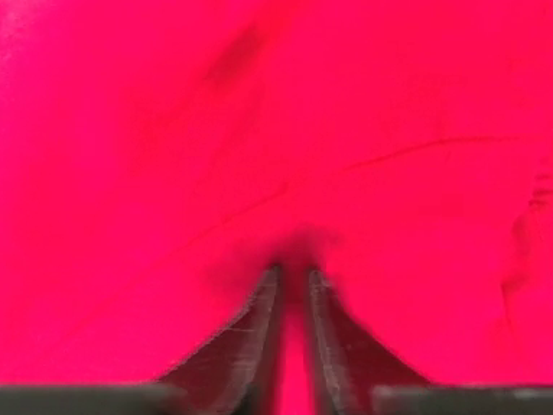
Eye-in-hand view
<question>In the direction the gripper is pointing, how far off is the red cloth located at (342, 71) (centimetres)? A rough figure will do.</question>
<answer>3</answer>
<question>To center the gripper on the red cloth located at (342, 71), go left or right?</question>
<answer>right</answer>
